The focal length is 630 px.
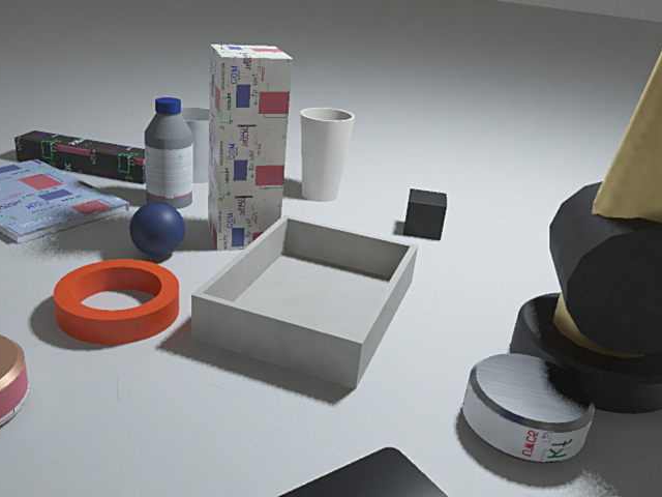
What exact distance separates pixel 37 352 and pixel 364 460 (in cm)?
27.0

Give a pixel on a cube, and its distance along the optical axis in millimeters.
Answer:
(425, 214), 743 millimeters

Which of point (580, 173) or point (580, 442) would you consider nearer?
point (580, 442)

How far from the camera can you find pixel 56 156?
0.84 meters

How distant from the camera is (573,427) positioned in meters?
0.42

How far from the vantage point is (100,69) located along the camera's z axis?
1476 millimetres

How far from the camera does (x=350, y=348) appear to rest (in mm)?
473

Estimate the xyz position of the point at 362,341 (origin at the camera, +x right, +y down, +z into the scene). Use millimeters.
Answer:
(23, 69, 470)

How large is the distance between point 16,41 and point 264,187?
1.44 m

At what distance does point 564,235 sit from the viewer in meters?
0.51

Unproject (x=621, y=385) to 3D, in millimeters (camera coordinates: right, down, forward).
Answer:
(214, 101, 480)

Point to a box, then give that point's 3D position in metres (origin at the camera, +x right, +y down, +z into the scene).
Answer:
[83, 155], at (-0.335, -0.125, 0.833)

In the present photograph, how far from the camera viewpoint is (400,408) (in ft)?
1.55

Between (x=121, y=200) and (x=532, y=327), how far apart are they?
48.7 centimetres

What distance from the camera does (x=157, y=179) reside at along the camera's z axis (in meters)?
0.74

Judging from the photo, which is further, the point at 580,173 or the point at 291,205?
the point at 580,173

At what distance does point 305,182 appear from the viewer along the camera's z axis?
0.83m

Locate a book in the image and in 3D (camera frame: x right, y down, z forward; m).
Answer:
(28, 200), at (-0.356, -0.057, 0.720)

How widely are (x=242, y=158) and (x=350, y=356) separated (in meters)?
0.26

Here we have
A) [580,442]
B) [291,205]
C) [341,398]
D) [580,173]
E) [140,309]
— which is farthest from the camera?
[580,173]
